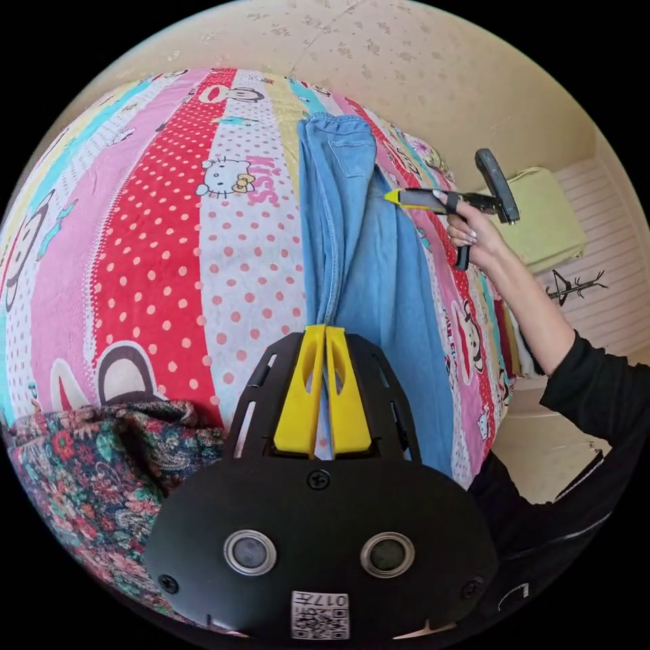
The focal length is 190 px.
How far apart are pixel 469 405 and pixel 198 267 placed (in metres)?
0.521

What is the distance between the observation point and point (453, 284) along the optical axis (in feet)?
1.294

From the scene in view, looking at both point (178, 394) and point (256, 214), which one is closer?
point (178, 394)

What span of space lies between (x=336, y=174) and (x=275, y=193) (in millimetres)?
108

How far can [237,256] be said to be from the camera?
0.141 meters

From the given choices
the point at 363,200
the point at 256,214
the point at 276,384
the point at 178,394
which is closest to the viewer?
the point at 276,384

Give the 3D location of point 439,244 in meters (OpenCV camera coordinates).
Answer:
(0.286, -0.220, 0.404)

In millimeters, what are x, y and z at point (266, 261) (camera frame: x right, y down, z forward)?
(-52, -61, 153)

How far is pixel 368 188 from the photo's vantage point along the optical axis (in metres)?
0.251

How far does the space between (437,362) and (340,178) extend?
0.964 feet

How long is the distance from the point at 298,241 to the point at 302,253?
0.047 feet

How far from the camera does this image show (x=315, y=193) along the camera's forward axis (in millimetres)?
192

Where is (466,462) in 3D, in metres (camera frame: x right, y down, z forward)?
(0.306, 0.285, 0.288)

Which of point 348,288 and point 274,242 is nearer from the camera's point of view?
point 274,242

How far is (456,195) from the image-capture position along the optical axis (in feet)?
0.623

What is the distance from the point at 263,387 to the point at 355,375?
4.3 centimetres

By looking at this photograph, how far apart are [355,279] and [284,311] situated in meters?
0.086

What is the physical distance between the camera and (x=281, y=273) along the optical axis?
0.158 meters

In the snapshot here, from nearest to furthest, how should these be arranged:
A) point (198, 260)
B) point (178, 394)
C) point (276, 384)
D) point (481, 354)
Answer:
point (276, 384) < point (178, 394) < point (198, 260) < point (481, 354)

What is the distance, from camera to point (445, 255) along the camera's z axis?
40.7 cm

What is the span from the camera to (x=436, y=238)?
0.402 m

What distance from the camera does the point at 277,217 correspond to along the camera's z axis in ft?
0.546

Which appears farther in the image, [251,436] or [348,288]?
[348,288]
